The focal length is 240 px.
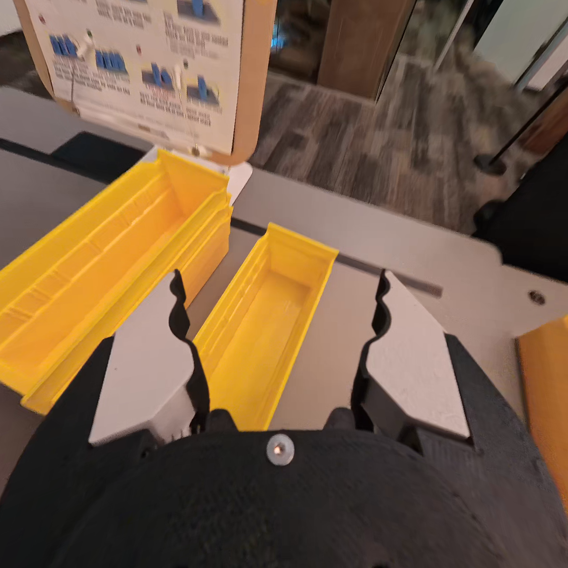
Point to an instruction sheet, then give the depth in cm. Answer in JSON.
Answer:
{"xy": [144, 61], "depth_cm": 30.0}

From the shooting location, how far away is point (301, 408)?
0.32 m

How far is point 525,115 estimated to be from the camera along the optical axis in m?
2.42

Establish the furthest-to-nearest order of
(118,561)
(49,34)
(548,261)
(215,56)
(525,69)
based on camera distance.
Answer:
(525,69) → (548,261) → (49,34) → (215,56) → (118,561)

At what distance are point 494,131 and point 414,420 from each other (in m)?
3.20

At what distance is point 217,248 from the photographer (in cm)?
36.7

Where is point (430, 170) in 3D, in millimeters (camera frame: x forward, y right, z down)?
(1806, 1108, -862)

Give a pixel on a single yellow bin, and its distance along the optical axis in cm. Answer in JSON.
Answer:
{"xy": [270, 323], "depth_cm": 37.1}

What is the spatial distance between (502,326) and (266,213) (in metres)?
0.47

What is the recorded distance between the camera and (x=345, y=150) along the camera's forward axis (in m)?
1.82

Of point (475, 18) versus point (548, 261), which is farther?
point (475, 18)

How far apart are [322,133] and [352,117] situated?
41.5cm

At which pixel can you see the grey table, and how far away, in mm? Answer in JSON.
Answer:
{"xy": [399, 245], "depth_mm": 479}

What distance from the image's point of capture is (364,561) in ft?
0.12

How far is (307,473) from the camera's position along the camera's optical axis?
0.05m

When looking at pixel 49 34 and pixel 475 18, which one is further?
pixel 475 18

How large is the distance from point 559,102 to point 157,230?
3.07 m

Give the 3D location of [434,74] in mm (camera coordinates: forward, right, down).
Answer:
(2671, 1686, -2350)

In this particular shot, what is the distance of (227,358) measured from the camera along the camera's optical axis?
340 mm

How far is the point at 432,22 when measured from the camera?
11.667ft
